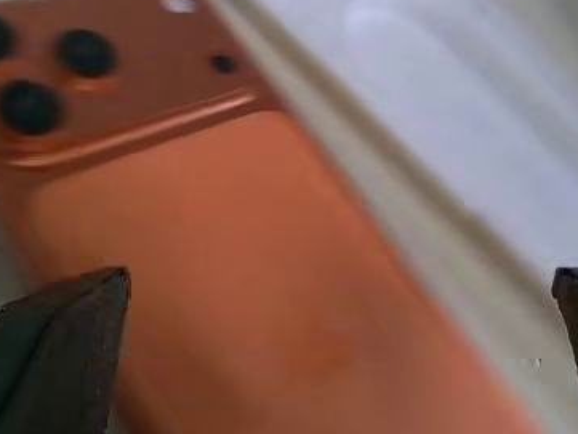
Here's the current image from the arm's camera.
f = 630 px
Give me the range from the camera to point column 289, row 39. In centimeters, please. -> 18.4cm
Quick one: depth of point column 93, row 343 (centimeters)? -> 8.6cm
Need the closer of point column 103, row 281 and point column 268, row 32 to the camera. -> point column 103, row 281
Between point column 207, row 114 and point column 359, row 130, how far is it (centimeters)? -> 4.9cm
